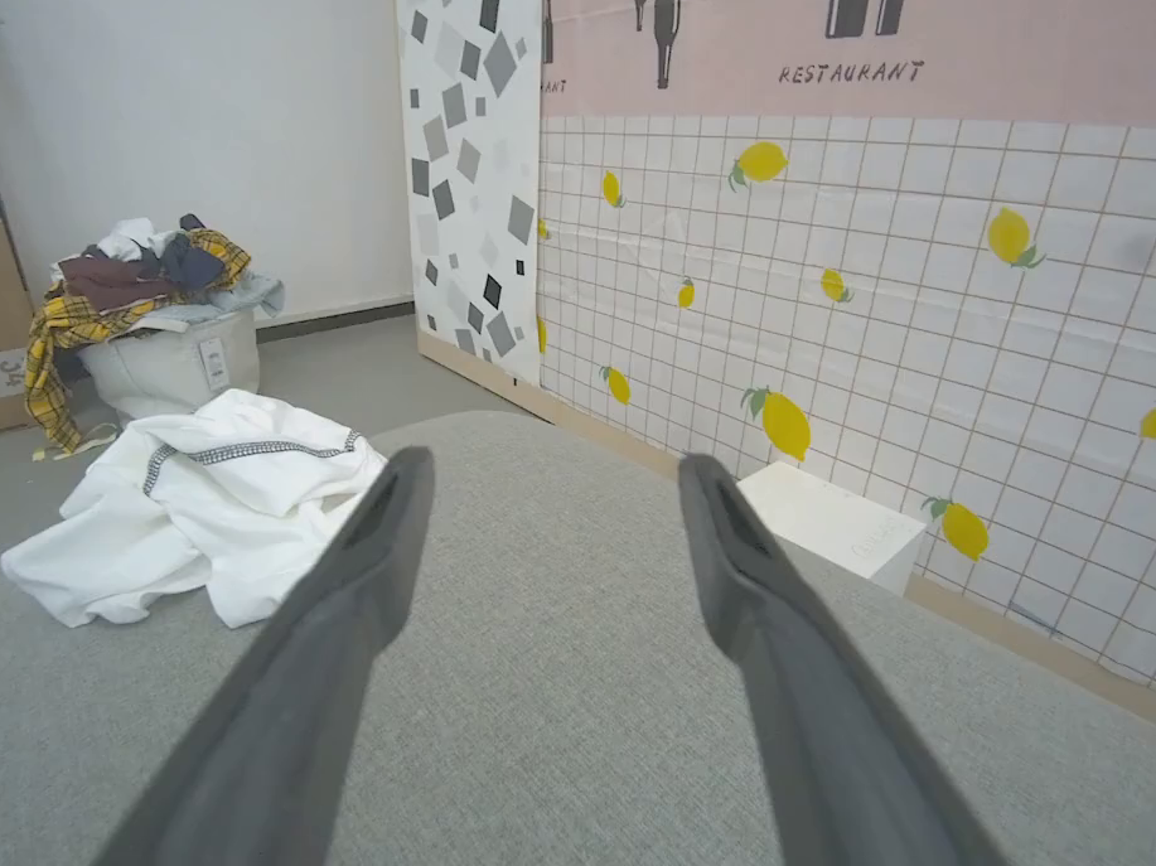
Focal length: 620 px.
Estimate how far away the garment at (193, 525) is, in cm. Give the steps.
True size ≈ 17.0 cm
Endpoints: (105, 618), (304, 409)
Size in the image = √((304 − 105)² + (618 − 409)²) = 289 px
Depth = focal length × true size ÷ size in the image = 620 × 17.0 ÷ 289 = 36.5 cm
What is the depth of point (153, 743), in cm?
26.0
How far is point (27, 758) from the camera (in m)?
0.255
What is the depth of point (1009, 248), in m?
0.657
